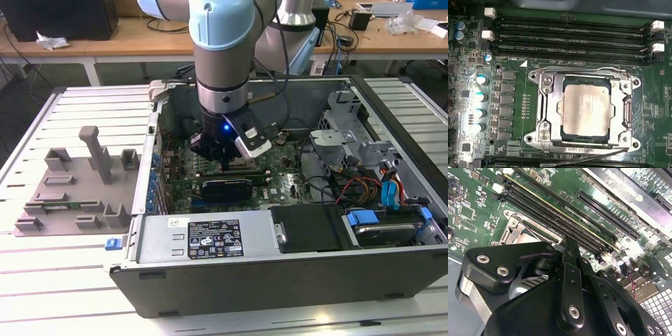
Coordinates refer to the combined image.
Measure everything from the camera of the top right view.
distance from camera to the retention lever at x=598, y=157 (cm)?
About 19.4 centimeters.

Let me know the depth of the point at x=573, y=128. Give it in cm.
About 18.8 centimeters.

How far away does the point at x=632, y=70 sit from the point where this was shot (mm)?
About 210 millimeters.

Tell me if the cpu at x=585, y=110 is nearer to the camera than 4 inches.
No.

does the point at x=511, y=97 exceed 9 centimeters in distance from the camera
Yes.

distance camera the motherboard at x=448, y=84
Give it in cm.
About 18.6 centimeters.

